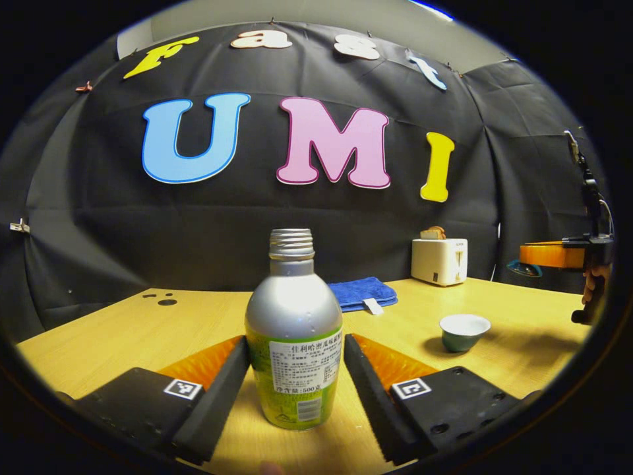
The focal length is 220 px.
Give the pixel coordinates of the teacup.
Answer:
[463,331]

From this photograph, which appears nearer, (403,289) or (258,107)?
(258,107)

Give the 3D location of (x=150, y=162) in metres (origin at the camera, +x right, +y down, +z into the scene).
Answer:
(-0.465, -0.248, 0.433)

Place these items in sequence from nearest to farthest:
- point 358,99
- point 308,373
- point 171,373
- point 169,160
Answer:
1. point 171,373
2. point 308,373
3. point 169,160
4. point 358,99

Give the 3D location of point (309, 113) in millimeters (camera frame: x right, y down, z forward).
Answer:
(-14, -425, 546)

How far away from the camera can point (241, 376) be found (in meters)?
0.099

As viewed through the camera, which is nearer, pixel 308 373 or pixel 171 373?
pixel 171 373

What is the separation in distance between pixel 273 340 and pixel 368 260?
0.623 m

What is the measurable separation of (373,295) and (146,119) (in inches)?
34.01

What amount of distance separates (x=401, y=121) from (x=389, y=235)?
500 mm

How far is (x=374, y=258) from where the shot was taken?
0.698 meters

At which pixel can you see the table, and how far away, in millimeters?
(140, 330), 247 millimeters

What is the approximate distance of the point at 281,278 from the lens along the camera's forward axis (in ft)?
0.398

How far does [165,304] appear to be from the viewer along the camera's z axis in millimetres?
409

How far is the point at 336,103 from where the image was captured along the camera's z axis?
0.572 meters

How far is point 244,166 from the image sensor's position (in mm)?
526

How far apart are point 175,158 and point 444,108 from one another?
1.137 m

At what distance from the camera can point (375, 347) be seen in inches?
4.62

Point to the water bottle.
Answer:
(294,343)

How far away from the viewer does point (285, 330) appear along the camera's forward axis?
0.336ft
